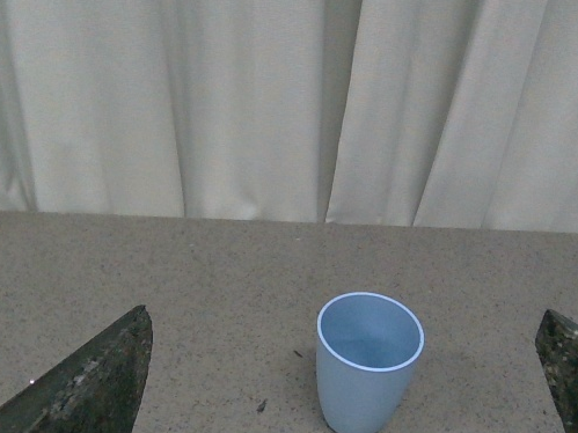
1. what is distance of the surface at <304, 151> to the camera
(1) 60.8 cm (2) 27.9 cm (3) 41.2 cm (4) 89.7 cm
1
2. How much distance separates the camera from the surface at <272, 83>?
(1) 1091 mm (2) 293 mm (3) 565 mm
3
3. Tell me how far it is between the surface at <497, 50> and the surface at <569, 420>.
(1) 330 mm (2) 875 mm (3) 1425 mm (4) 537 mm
4
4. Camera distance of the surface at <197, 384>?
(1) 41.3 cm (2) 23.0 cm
1
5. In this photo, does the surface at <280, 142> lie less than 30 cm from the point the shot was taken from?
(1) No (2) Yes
1
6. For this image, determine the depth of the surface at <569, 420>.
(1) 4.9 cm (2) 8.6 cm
2
